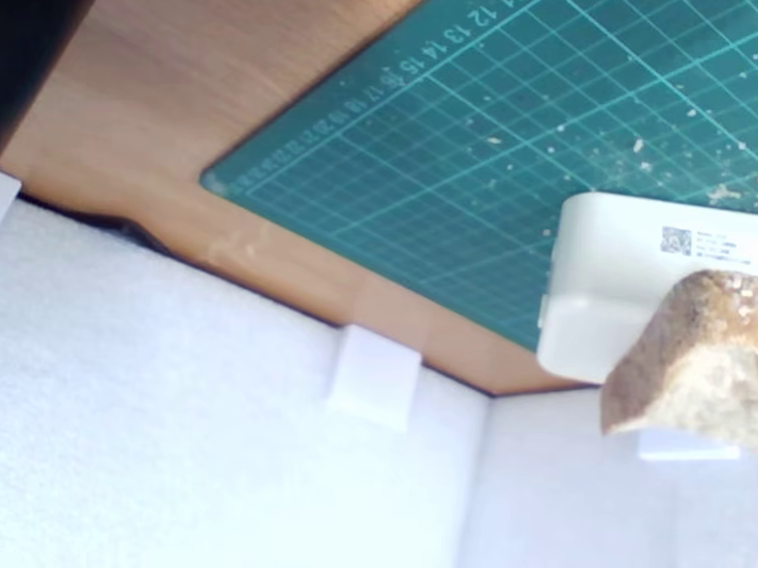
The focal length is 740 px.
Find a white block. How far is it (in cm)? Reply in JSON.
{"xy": [378, 364], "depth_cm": 62.5}
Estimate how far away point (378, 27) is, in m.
0.291
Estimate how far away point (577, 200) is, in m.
0.358
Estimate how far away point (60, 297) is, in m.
0.497
